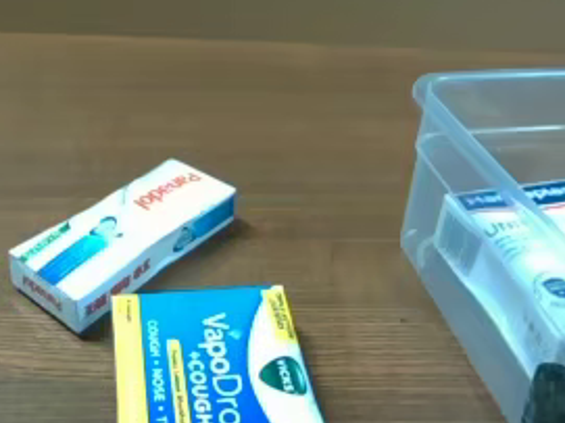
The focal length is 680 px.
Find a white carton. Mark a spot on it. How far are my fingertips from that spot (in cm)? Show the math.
Where the fingertips would meet: at (194, 397), depth ≈ 9.5 cm
White carton: at (101, 253), depth ≈ 32.8 cm
Forward = object depth - fingertip depth = 32.8 - 9.5 = 23.3 cm
Right of the fingertips ≈ -4.7 cm
Down from the fingertips ≈ 1.2 cm
Distance = sqrt(forward^2 + right^2 + down^2) = sqrt(23.3^2 + (-4.7)^2 + 1.2^2) = 23.8 cm
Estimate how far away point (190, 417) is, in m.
0.25
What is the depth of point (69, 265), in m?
0.32
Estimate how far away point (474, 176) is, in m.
0.29
